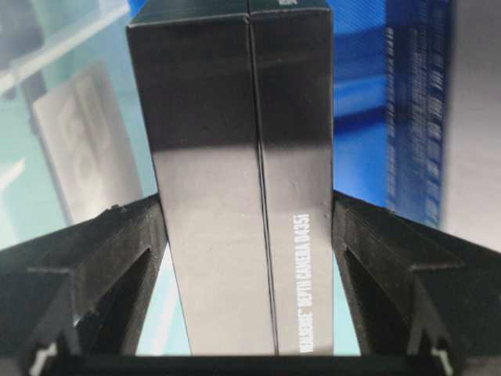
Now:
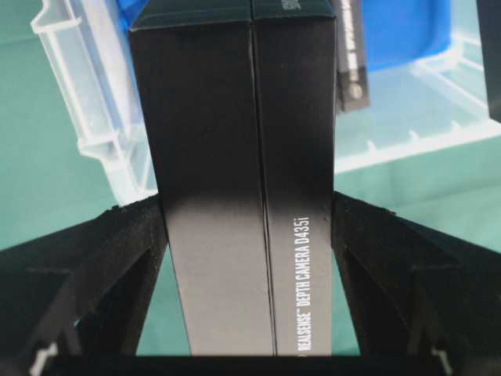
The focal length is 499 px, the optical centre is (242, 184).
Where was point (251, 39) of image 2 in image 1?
moved
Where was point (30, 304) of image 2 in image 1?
on the gripper
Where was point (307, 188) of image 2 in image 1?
moved
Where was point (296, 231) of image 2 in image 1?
moved
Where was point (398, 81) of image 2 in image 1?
out of view
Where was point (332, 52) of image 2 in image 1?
moved
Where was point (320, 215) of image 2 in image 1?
moved
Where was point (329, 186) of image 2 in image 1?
moved
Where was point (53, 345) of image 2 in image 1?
on the gripper
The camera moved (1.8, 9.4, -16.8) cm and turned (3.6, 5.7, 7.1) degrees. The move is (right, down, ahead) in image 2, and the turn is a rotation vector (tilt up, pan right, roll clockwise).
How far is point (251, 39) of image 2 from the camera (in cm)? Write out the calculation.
Match in image 1: it moved, so can't triangulate
Depth ≈ 12.7 cm
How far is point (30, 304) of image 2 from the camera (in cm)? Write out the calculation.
Match in image 1: it moves with the camera, so can't triangulate
Depth ≈ 9.0 cm
